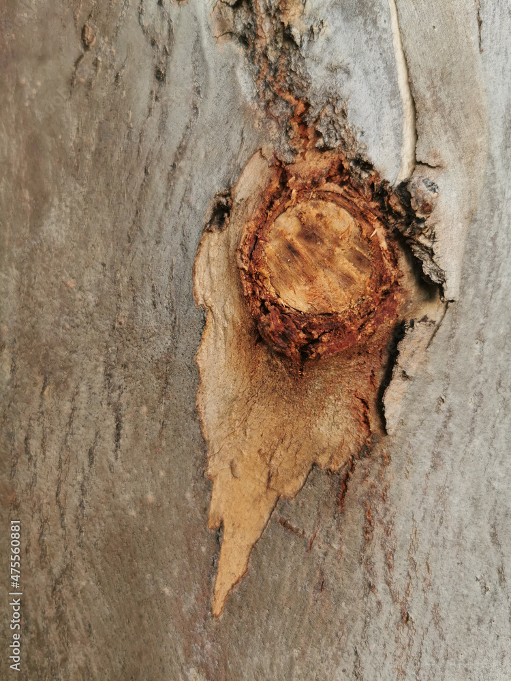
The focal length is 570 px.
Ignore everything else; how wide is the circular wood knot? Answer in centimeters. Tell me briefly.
I'd say 5.8cm.
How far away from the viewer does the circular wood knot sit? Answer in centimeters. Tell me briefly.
Its depth is about 21.1cm.
